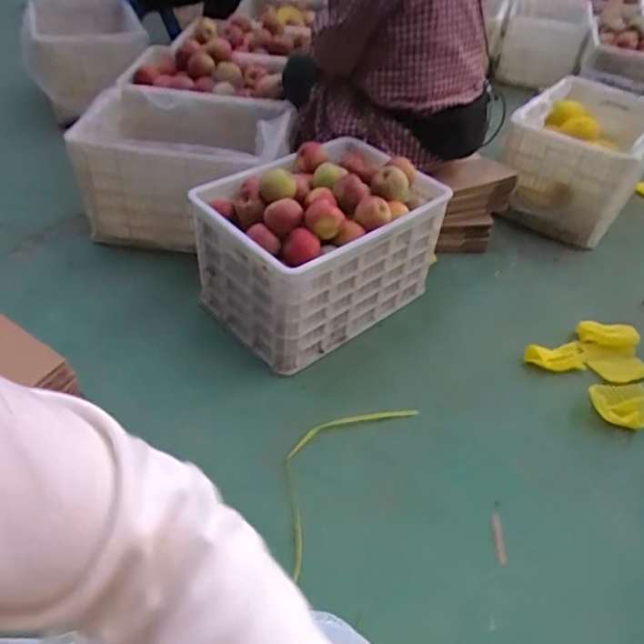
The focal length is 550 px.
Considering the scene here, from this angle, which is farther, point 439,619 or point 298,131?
point 298,131

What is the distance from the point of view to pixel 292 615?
0.28 m

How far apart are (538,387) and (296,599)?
1.03 meters

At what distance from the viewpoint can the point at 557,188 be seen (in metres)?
1.56

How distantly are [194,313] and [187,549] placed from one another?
1294mm

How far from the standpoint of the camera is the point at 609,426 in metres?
1.13

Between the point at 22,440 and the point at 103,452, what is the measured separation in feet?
0.12

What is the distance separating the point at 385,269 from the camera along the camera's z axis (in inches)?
48.18

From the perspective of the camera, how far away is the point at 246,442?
1113 mm

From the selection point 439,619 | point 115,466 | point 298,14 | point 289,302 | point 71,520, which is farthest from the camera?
point 298,14

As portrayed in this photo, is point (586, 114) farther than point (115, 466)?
Yes

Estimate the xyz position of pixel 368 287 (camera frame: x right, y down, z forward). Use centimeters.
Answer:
(10.3, -7.5, 121.6)

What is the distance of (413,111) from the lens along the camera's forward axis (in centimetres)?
137.7

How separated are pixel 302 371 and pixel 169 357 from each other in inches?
19.84

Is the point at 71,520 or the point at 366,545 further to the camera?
the point at 366,545

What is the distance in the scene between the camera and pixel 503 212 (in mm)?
1579

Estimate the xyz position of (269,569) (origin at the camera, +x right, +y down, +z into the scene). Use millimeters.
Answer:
(-28, 131, 291)

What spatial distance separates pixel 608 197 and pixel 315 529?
46.55 inches

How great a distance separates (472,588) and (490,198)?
3.364 feet

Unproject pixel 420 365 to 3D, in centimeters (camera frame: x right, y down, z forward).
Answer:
(22.1, 9.7, 123.3)

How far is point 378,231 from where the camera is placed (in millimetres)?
1126

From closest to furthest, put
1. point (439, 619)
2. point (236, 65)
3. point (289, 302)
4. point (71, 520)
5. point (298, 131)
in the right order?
point (71, 520)
point (439, 619)
point (289, 302)
point (298, 131)
point (236, 65)

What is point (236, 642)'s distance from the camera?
0.25 meters
